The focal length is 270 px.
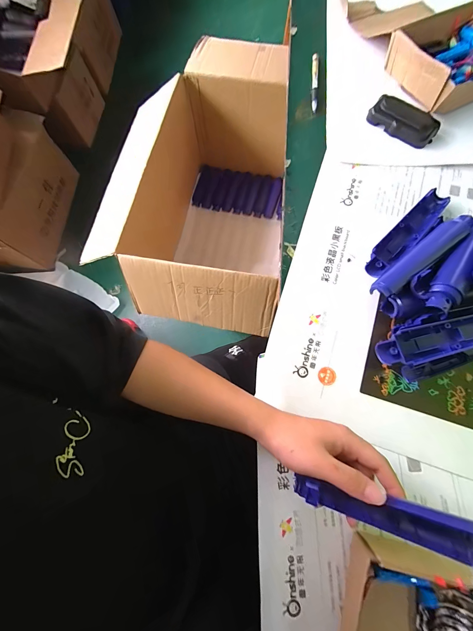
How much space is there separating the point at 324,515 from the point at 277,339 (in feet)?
0.671

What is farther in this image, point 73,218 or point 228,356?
point 73,218

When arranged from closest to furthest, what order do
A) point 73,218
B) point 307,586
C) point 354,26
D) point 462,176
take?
1. point 307,586
2. point 462,176
3. point 354,26
4. point 73,218

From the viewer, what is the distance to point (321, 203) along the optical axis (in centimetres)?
40.9

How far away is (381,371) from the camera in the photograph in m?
0.338

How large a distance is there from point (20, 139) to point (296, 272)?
1416 millimetres

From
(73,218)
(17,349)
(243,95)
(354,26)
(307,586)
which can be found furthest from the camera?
(73,218)

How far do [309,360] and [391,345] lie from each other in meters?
0.095

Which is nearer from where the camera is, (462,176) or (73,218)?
(462,176)

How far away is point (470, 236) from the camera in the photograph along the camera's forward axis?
341mm

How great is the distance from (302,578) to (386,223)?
0.460 metres

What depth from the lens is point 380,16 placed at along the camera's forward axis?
20.50 inches

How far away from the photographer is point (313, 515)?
299mm

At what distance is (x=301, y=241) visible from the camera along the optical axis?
391mm

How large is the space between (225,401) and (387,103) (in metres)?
0.535

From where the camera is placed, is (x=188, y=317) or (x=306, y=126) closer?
(x=306, y=126)

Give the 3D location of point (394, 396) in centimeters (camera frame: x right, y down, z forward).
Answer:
(19.7, 10.1, 33.0)

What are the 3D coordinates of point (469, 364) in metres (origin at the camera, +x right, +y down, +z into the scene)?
(0.293, 0.062, 0.334)

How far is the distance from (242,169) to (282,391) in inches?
36.51

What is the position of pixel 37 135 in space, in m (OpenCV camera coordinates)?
(-0.863, -0.779, 1.148)

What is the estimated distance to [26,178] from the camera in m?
1.148

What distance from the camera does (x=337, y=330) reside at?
354mm

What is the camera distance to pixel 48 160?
1180 millimetres
